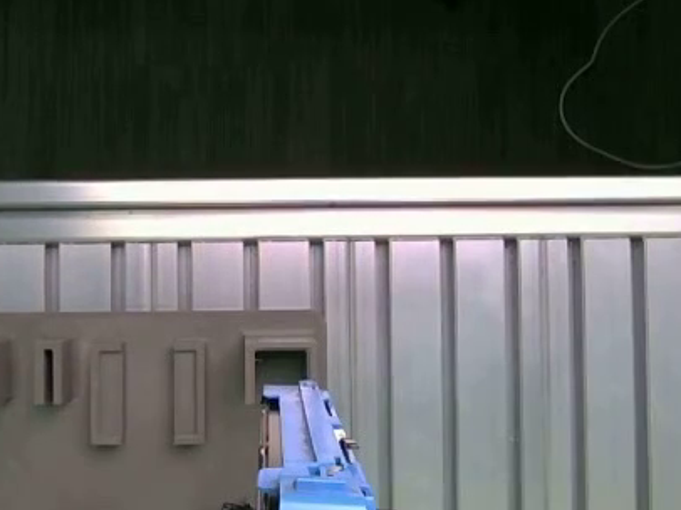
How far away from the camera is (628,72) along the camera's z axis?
131.9 centimetres

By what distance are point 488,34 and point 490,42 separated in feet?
0.05

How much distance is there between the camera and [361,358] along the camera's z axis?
0.41 metres

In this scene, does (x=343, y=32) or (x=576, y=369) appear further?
(x=343, y=32)

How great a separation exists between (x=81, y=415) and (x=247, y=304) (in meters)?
0.12

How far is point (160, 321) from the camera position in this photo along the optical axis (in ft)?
1.25

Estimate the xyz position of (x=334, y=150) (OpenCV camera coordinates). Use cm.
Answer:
(-1.2, -19.3, 122.6)

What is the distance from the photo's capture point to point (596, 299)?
42.6 cm

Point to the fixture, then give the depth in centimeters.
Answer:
(121, 460), 37.6 centimeters

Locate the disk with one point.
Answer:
(307, 443)

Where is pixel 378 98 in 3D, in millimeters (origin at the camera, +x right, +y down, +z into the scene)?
(68, -291, 1242)

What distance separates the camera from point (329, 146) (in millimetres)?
1225

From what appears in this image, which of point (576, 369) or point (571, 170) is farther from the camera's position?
point (571, 170)

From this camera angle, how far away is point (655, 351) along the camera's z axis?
1.410 feet

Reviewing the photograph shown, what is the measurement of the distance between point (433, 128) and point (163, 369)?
38.12 inches

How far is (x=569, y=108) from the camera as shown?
1.30 m

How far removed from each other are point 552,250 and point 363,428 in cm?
16.0

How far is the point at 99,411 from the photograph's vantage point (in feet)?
1.21

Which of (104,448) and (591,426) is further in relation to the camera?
(591,426)
